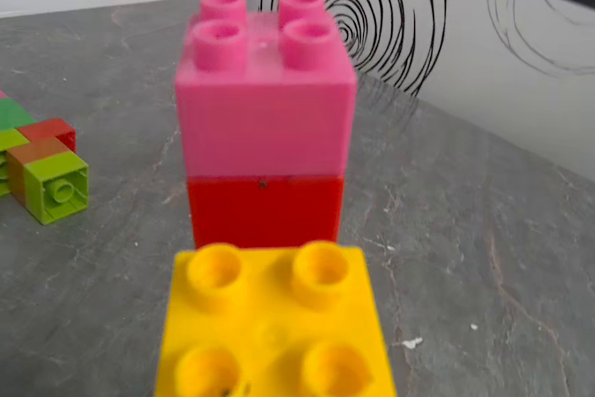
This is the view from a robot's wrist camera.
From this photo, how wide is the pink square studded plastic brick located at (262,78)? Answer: 0.031 m
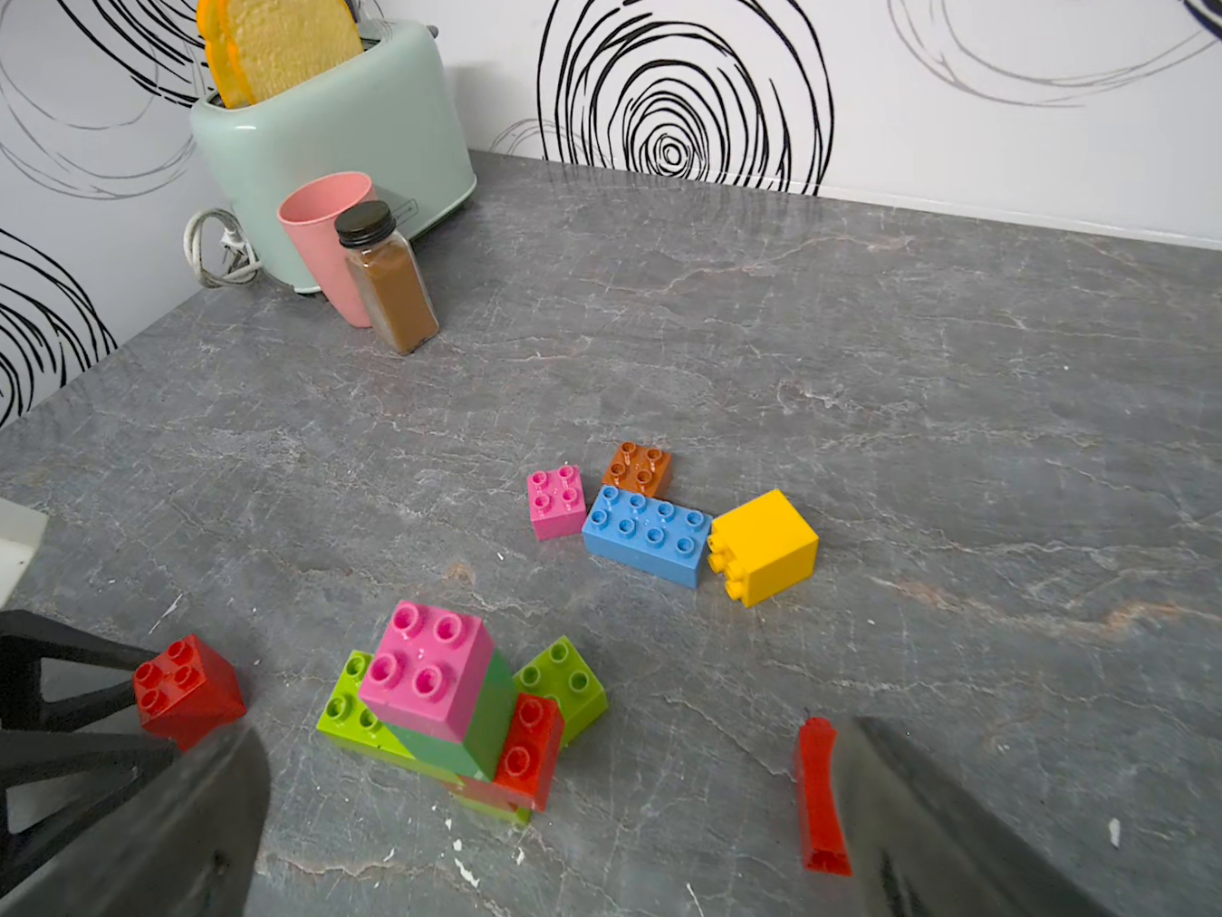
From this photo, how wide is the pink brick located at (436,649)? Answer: 0.035 m
